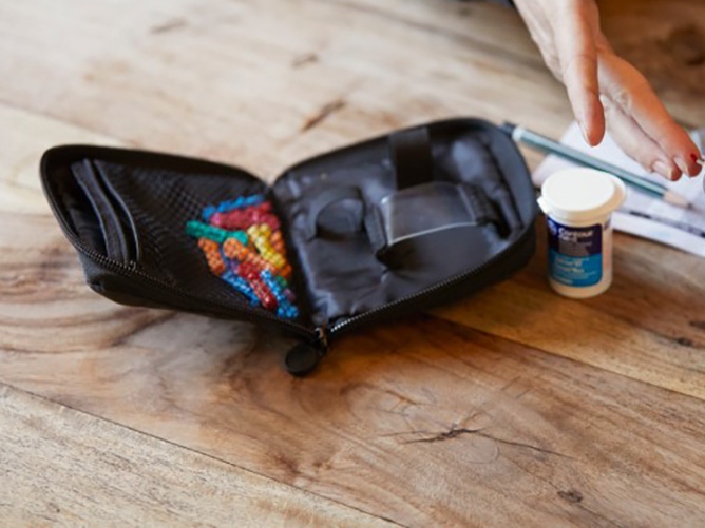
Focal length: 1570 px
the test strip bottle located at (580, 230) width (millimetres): 30
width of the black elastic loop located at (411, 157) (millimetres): 20
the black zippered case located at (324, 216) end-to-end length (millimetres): 221
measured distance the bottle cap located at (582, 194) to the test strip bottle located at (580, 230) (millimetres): 16
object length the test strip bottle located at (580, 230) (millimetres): 60
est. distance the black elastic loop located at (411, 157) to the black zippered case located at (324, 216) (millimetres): 51
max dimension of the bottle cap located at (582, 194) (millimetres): 40
